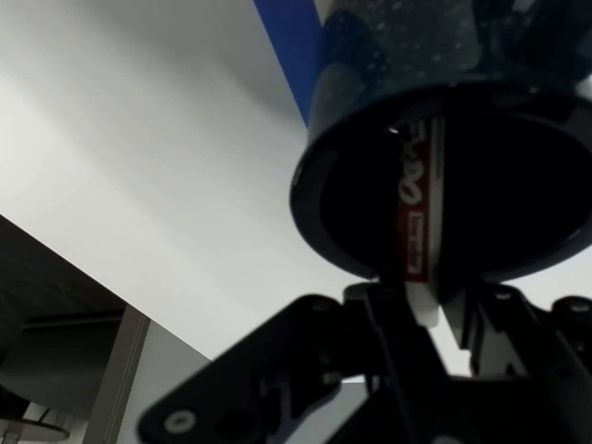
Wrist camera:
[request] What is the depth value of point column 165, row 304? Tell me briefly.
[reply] About 0.444 m from the camera.
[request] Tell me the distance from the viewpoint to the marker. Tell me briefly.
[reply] Approximately 0.152 m.
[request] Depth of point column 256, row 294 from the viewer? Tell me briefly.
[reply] About 0.410 m.
